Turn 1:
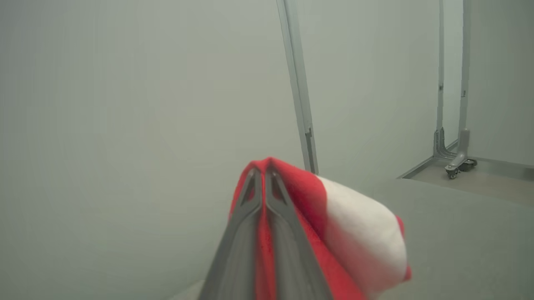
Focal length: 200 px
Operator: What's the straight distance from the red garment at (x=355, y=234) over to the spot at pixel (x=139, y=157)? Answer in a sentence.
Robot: The real-world distance between the red garment at (x=355, y=234) and the spot at pixel (x=139, y=157) is approximately 551 millimetres.
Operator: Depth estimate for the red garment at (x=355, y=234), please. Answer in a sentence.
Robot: The photo places the red garment at (x=355, y=234) at a depth of 88 millimetres.
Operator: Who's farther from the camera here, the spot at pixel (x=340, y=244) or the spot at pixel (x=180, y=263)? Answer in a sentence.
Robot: Of the spot at pixel (x=340, y=244) and the spot at pixel (x=180, y=263), the one sitting further away is the spot at pixel (x=180, y=263).
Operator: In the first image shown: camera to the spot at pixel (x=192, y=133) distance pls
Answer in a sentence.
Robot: Relative to the camera, the spot at pixel (x=192, y=133) sits at a depth of 556 millimetres.
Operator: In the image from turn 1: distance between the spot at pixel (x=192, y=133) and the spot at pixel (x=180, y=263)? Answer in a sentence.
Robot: A string stretched from the spot at pixel (x=192, y=133) to the spot at pixel (x=180, y=263) would measure 394 millimetres.
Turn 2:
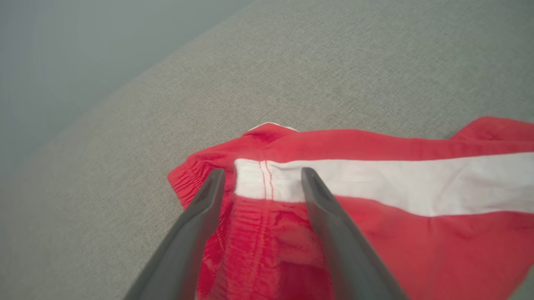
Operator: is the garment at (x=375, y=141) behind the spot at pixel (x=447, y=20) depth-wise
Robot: Nope
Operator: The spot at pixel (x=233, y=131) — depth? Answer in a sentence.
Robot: The camera is separated from the spot at pixel (x=233, y=131) by 197 millimetres.
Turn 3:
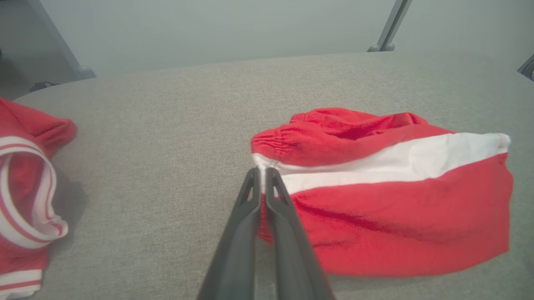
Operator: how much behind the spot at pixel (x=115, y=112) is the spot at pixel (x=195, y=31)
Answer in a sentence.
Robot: The spot at pixel (x=195, y=31) is more remote from the camera than the spot at pixel (x=115, y=112) by 286 millimetres.
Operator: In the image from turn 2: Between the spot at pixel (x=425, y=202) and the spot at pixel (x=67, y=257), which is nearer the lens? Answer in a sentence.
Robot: Checking the spot at pixel (x=67, y=257) against the spot at pixel (x=425, y=202), the one with less depth is the spot at pixel (x=425, y=202).
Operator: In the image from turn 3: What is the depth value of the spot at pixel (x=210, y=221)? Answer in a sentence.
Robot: The spot at pixel (x=210, y=221) lies at roughly 184 millimetres from the camera.
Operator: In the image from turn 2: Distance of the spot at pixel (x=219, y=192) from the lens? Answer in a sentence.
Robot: The camera's distance to the spot at pixel (x=219, y=192) comes out to 90 millimetres.
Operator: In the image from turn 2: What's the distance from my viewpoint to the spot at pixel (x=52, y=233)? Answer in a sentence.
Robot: The camera is separated from the spot at pixel (x=52, y=233) by 188 millimetres.
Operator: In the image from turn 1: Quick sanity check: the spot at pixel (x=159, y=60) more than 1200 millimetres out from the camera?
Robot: Nope
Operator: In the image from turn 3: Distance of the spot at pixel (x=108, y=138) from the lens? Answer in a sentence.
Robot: The scene depth at the spot at pixel (x=108, y=138) is 236 millimetres.
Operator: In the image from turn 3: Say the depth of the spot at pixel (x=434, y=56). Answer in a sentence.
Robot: The z-distance from the camera to the spot at pixel (x=434, y=56) is 419 millimetres.
